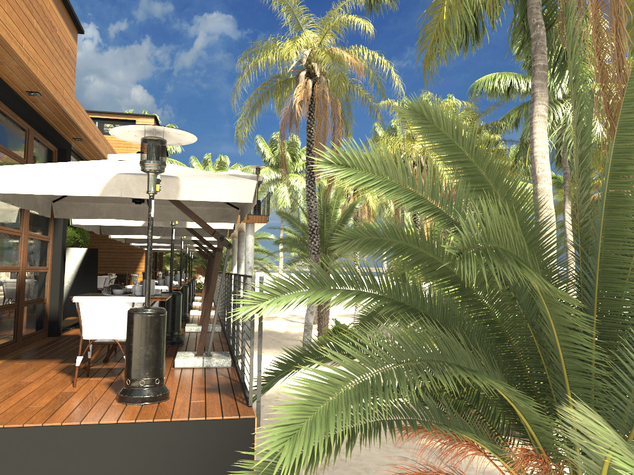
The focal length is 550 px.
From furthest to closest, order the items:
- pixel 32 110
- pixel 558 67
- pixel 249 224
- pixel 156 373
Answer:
pixel 249 224, pixel 558 67, pixel 32 110, pixel 156 373

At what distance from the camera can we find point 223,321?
33.2 feet

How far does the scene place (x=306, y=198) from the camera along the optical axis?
21.6m

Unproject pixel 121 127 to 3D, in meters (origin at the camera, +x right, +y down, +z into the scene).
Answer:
(-1.54, -0.79, 4.32)

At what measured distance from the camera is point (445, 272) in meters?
4.78

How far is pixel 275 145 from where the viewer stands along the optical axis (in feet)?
172

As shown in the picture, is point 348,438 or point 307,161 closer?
point 348,438

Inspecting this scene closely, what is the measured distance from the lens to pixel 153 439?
3.77 metres

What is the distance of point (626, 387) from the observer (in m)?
3.67

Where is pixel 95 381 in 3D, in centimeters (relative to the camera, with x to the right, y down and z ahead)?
(-202, 141, 500)

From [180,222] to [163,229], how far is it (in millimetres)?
2417

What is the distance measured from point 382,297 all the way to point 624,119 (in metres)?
1.97

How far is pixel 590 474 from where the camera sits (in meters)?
3.44

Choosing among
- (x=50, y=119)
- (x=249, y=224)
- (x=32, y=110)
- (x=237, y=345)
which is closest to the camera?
(x=237, y=345)

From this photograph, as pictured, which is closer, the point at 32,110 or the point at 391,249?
the point at 391,249

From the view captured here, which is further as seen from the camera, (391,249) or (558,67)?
(558,67)

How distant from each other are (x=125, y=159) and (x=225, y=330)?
4.22m

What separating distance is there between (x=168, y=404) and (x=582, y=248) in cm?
328

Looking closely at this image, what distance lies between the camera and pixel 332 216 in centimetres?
2175

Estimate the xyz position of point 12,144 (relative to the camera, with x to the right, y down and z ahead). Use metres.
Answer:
(-3.60, -0.98, 6.48)

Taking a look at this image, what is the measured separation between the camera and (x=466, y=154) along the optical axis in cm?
459

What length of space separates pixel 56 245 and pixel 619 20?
25.7 ft

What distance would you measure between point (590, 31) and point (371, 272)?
2404cm
